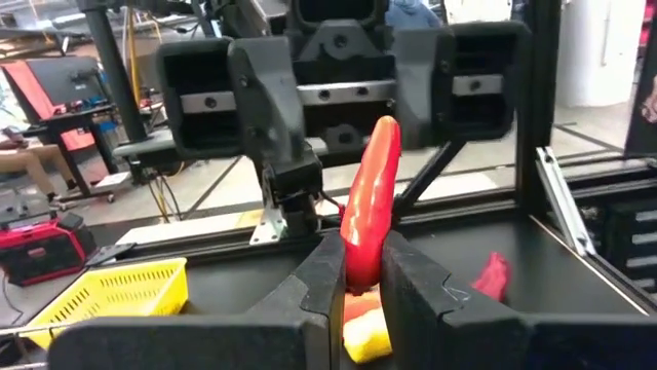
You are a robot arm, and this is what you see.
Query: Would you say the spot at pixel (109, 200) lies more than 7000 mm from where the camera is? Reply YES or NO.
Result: NO
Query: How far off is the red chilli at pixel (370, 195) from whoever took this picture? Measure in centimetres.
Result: Approx. 10.0 cm
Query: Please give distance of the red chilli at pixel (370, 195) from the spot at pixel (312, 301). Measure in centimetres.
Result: Approx. 4.5 cm
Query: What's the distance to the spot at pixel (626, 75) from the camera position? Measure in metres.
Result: Approx. 3.177 m
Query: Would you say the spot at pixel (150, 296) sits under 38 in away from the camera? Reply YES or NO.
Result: YES
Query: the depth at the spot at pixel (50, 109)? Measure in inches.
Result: Approx. 128.2 in
